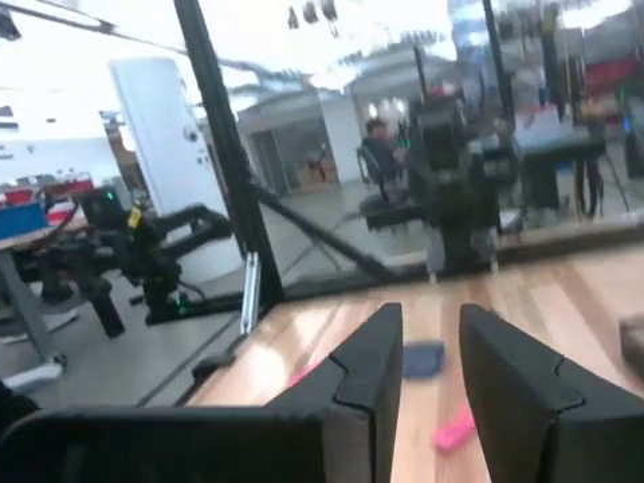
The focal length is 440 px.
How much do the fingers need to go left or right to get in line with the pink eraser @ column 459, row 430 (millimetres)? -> 50 mm right
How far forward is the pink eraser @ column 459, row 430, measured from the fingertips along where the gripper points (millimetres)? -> 201 mm
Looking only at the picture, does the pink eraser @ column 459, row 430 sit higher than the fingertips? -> no
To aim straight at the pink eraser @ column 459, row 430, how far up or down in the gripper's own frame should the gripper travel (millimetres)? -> 229 mm down
